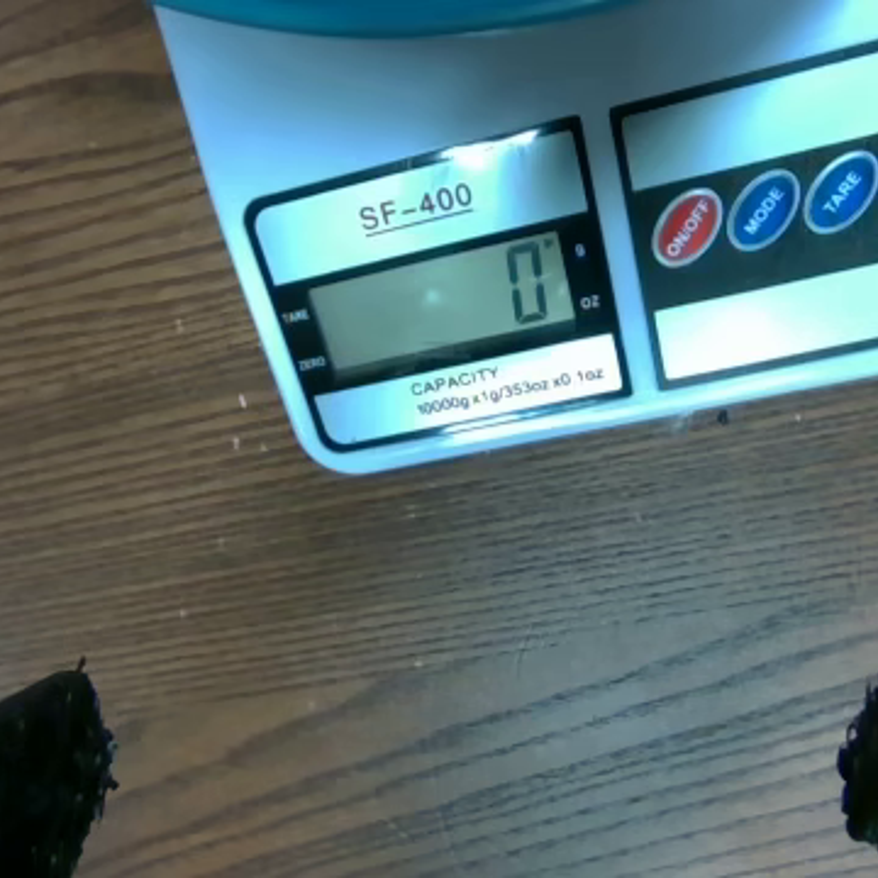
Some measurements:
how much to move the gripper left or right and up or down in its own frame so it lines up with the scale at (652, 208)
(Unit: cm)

3.0 centimeters right, 4.6 centimeters up.

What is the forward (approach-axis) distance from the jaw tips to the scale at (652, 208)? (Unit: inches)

~3.3 inches.

